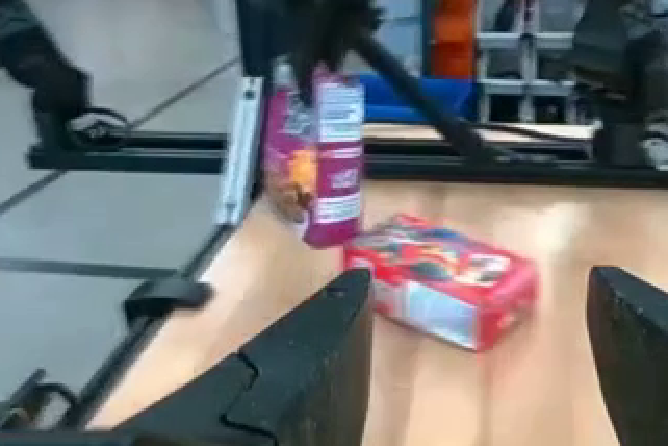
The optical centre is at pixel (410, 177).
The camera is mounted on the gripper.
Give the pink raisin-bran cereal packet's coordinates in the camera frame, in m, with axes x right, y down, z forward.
[-0.065, -0.028, 0.447]
